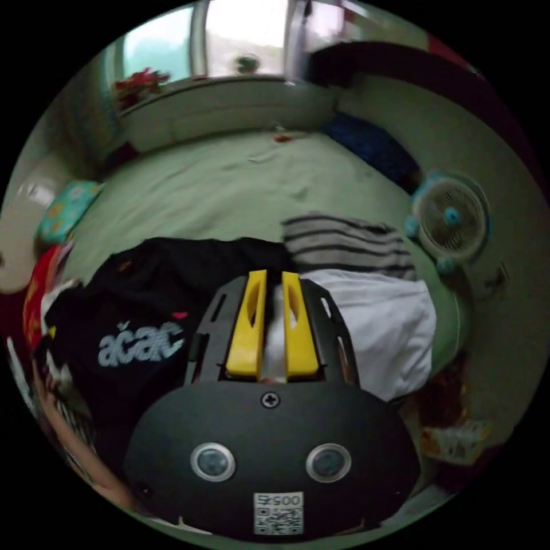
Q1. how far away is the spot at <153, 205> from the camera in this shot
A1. About 50.3 cm

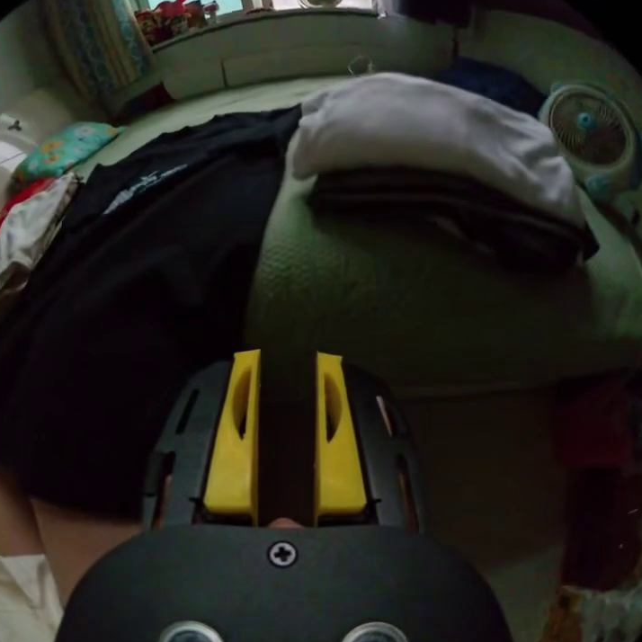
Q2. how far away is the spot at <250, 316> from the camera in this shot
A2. About 24.9 cm

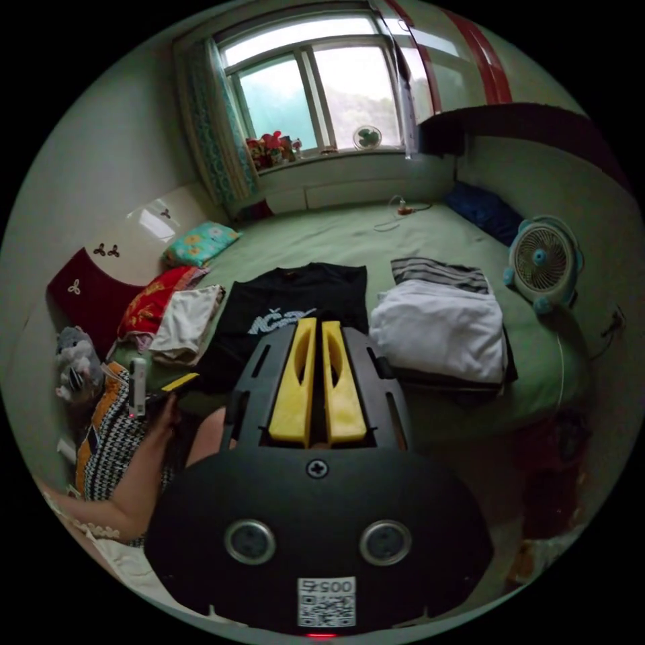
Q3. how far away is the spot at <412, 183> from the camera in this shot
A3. About 133.9 cm

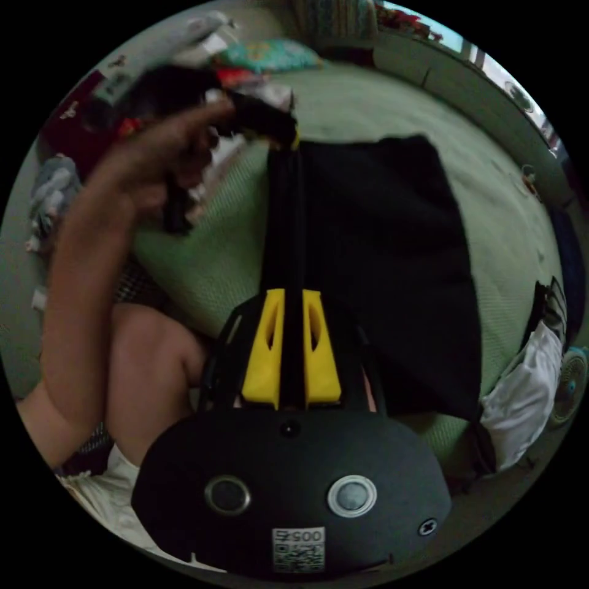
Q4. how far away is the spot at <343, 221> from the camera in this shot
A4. About 16.9 cm

